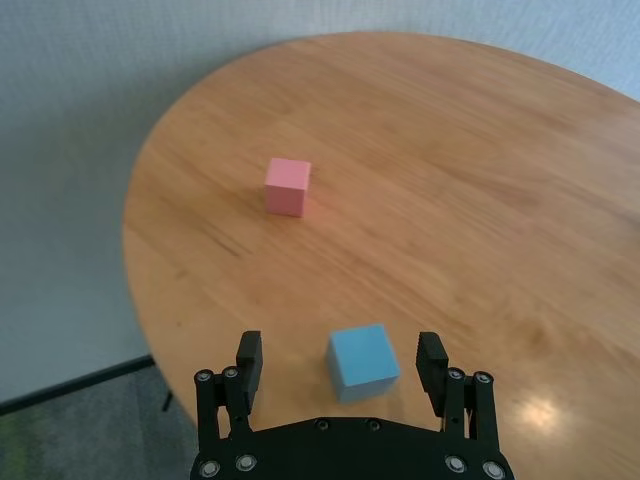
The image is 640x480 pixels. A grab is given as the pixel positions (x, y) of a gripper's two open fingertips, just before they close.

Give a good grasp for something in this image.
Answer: [[305, 405], [400, 342]]

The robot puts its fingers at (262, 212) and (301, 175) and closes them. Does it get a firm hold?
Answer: Yes

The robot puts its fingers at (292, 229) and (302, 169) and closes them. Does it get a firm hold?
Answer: Yes

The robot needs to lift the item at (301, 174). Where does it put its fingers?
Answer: [[253, 190], [320, 200]]

